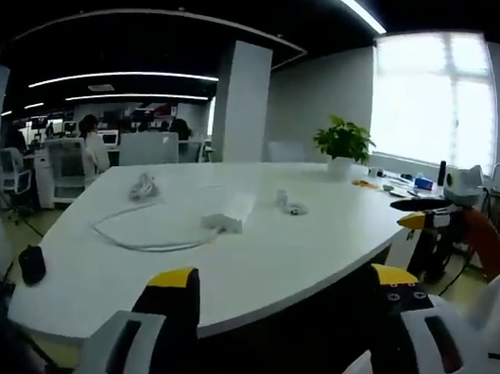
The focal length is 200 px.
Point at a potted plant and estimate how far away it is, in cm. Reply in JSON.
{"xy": [344, 144], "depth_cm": 106.0}
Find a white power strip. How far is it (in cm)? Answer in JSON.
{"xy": [225, 222], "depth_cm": 39.6}
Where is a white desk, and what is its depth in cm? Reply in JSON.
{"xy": [250, 266], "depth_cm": 28.6}
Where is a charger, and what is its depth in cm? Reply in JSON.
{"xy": [290, 204], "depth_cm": 59.0}
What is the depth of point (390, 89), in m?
2.08
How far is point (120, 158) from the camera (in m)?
1.05
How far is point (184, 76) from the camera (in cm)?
408.4
